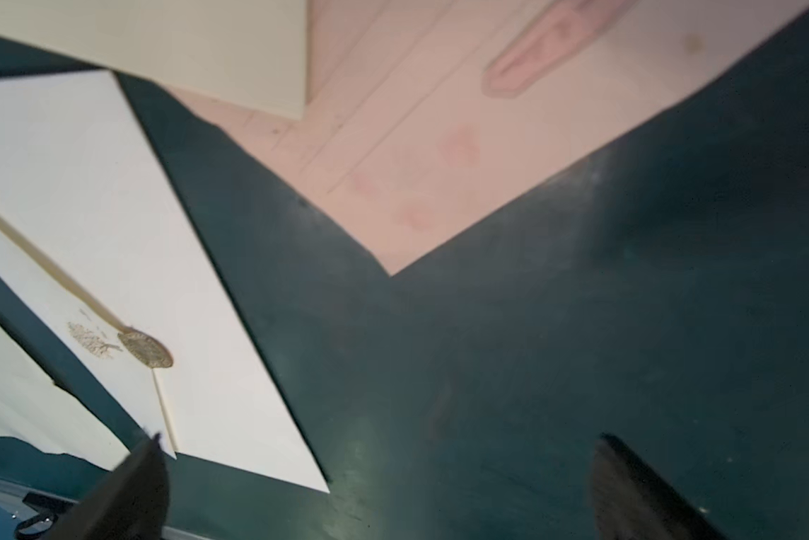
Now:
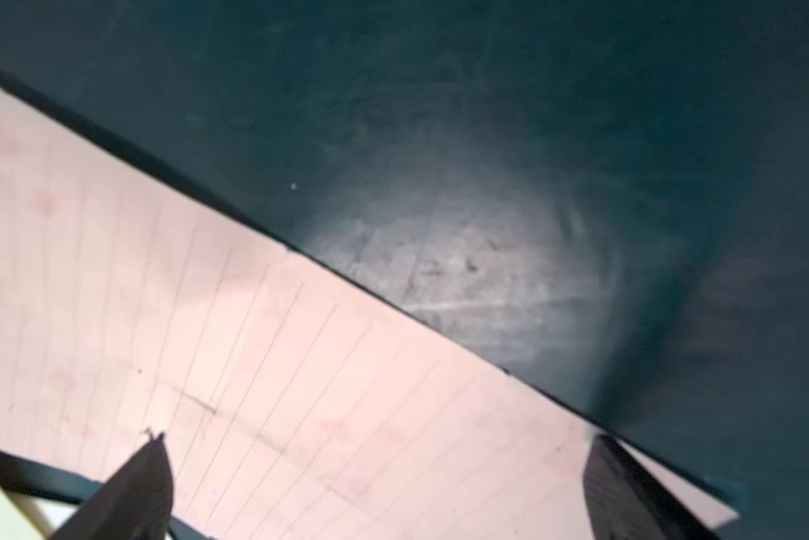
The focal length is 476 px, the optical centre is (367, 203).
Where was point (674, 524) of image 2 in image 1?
on the gripper
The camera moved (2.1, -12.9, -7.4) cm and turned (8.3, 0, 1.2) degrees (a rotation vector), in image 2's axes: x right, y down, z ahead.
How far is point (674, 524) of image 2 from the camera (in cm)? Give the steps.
Same point in image 1: it moves with the camera, so can't triangulate
Depth by eye ~ 7.2 cm
